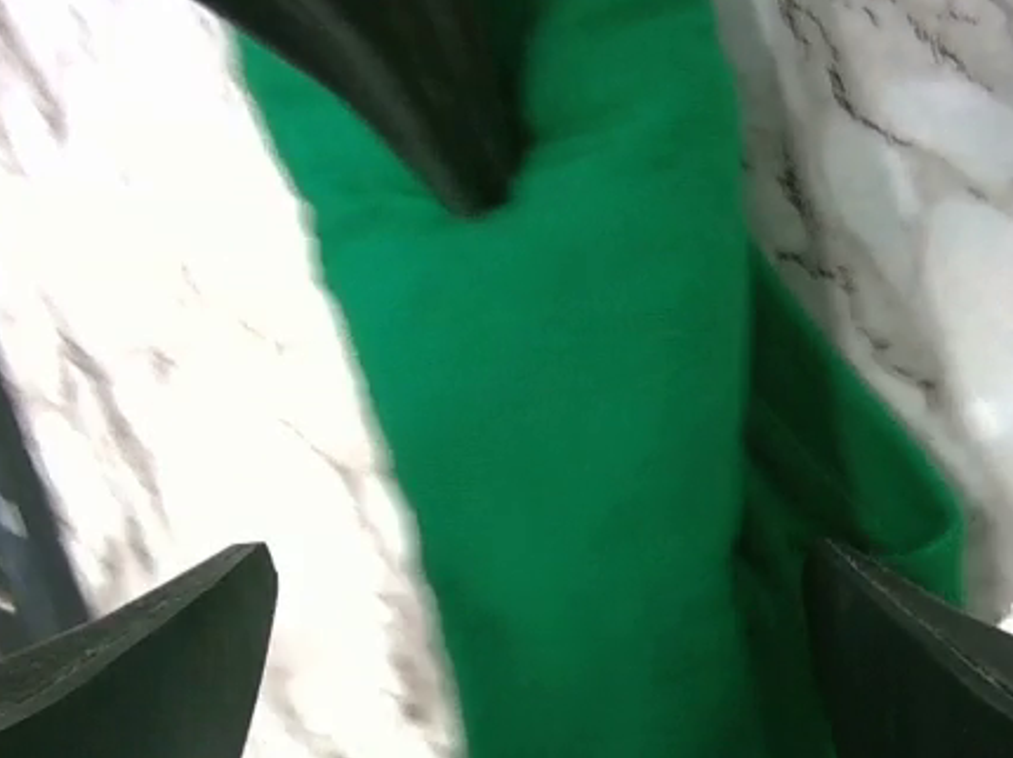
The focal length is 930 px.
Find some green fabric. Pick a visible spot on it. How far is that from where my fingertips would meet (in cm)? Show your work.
Where the fingertips would meet: pixel (536, 567), depth ≈ 14.9 cm
Green fabric: pixel (627, 434), depth ≈ 13.5 cm
Forward = object depth − fingertip depth = 13.5 − 14.9 = -1.4 cm
Right of the fingertips ≈ 1.4 cm
Down from the fingertips ≈ -2.1 cm
Straight-line distance = √(forward² + right² + down²) = √((-1.4)² + 1.4² + (-2.1)²) = 2.9 cm
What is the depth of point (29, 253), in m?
0.339
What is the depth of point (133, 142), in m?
0.277
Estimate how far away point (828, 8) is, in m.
0.145
